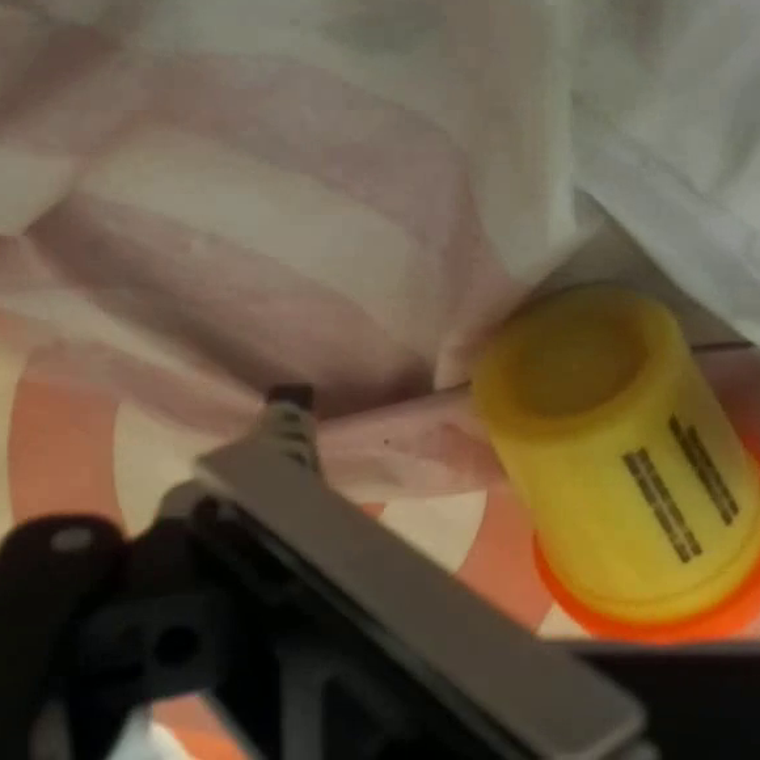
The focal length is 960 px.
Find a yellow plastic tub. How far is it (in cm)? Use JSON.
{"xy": [619, 460], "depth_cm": 16.2}
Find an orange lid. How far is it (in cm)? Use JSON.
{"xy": [747, 587], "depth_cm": 17.3}
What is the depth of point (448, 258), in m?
0.172
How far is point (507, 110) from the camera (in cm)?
14.5
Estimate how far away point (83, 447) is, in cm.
20.2
